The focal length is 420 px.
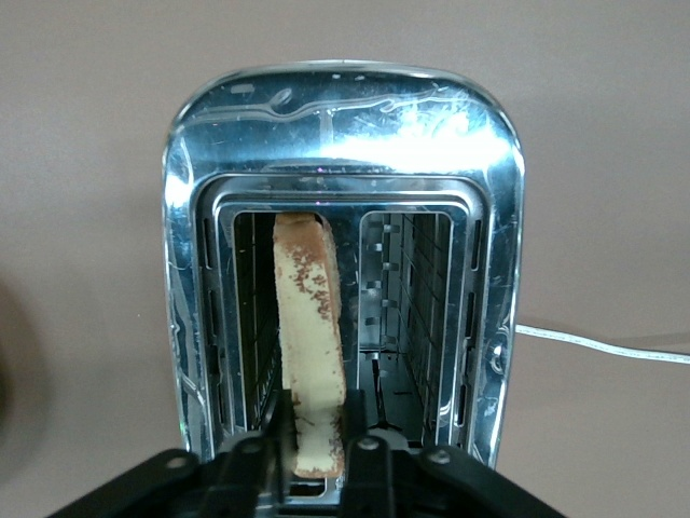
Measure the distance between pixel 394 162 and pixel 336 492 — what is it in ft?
0.523

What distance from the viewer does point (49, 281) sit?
1.186 feet

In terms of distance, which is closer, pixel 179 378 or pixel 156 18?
pixel 179 378

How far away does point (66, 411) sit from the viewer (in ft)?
1.287

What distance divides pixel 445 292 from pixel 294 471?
0.311 feet

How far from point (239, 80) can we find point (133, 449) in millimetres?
391

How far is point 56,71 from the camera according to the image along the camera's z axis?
1.051 ft

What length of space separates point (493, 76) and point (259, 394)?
286 mm

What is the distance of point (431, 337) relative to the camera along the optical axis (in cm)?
21.6

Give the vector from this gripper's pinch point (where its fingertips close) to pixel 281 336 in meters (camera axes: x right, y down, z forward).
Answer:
(-0.012, -0.033, -0.016)

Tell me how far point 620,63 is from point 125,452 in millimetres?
554

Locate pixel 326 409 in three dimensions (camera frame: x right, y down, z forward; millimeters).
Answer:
(-7, 52, 144)

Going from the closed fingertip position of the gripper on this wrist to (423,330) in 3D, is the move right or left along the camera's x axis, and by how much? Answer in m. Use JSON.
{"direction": "right", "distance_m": 0.055}

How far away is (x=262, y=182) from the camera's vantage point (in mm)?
163

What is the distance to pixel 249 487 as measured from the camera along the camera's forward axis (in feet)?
0.313

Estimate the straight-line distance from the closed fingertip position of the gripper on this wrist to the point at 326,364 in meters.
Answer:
0.031

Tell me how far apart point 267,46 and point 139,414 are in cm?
34.8

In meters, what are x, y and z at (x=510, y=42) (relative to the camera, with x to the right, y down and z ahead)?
(0.125, -0.167, 0.316)

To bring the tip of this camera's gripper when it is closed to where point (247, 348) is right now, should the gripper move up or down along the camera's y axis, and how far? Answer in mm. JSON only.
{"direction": "up", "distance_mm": 19}

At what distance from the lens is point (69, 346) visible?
0.377 m

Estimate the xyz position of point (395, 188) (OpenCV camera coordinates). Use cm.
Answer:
(1.9, -2.9, 16.5)

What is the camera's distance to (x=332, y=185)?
0.164 m

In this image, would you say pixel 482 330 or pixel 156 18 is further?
pixel 156 18

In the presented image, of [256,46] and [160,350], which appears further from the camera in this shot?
[160,350]

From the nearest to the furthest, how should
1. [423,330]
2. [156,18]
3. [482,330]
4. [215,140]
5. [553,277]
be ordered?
[215,140]
[482,330]
[423,330]
[156,18]
[553,277]

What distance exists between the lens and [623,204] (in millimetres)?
347

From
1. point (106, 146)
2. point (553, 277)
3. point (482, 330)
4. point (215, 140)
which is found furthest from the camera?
point (553, 277)
